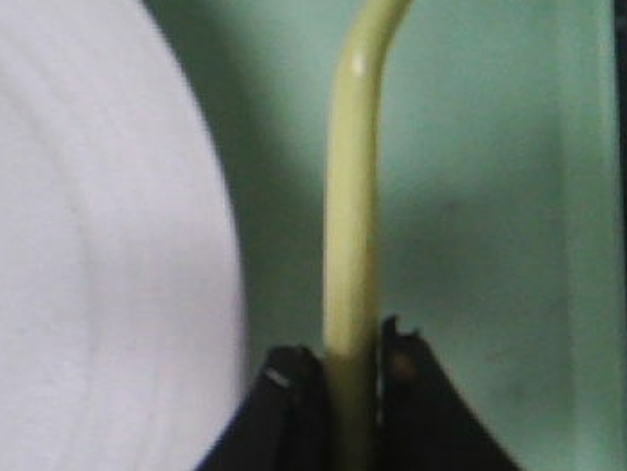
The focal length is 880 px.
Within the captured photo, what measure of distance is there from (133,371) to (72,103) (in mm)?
59

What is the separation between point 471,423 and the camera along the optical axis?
9.3 cm

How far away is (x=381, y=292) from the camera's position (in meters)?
0.189

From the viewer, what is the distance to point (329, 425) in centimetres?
9.2

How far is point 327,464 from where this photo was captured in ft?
0.280

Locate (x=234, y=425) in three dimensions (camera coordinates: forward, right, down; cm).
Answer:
(9.4, -0.8, 2.0)

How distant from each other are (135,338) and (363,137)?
100 mm

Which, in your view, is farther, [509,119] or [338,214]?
[509,119]

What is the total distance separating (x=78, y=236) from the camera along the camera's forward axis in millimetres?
195

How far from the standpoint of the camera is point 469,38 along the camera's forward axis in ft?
0.604

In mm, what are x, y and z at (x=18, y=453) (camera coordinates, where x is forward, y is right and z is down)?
(198, -64, 47)

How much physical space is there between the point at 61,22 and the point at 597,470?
143 mm

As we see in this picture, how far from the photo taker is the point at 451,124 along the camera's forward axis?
186 millimetres

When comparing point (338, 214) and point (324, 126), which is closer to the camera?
point (338, 214)

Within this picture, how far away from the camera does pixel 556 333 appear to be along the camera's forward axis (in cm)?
18.5

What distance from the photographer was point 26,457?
0.198m

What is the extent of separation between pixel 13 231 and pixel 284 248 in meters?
0.059

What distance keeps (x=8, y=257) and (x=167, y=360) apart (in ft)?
0.139

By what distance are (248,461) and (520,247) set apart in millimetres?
112

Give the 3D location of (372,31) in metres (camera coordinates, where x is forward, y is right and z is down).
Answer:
(0.114, 0.008, -0.027)
